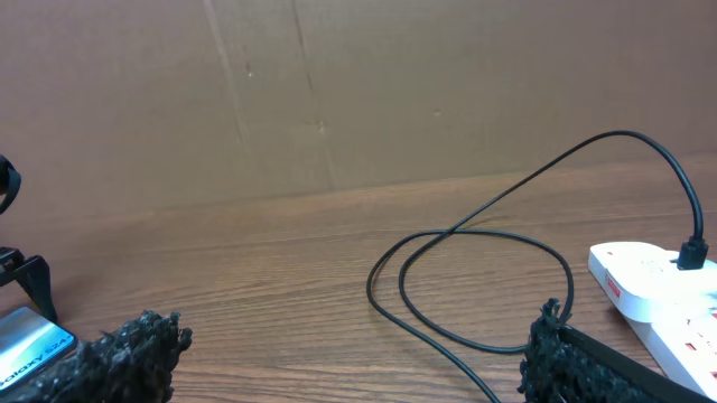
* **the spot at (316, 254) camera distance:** 48.1 cm
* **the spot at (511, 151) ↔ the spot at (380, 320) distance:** 38.2 cm
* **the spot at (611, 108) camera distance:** 53.8 cm
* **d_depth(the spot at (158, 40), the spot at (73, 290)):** 8.7 cm
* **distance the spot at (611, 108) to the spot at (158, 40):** 72.2 cm
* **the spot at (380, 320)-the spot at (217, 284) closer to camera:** the spot at (380, 320)
